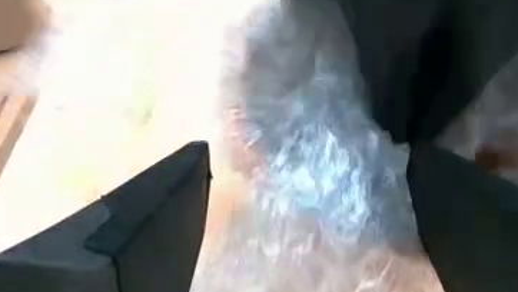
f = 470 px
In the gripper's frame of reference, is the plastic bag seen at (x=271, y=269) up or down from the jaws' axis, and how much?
6.4 cm down
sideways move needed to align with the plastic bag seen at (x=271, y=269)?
1.1 cm left
